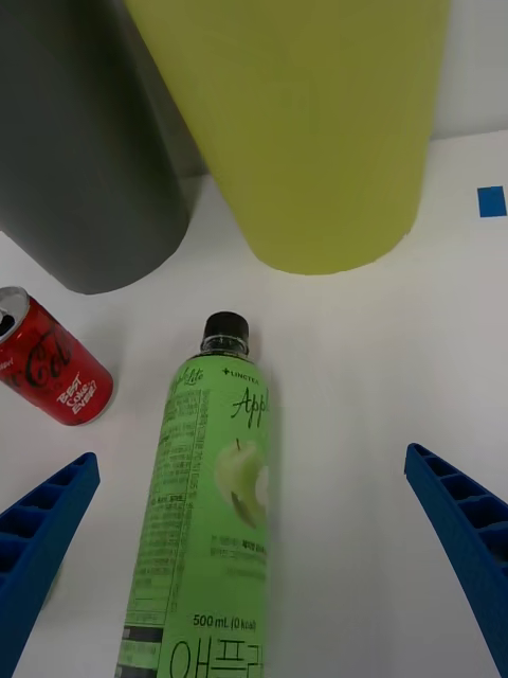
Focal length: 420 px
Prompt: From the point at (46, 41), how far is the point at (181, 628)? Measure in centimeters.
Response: 32.4 cm

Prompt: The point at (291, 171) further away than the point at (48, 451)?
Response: no

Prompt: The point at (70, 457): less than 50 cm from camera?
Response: yes

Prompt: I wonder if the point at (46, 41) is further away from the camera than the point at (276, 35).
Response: yes

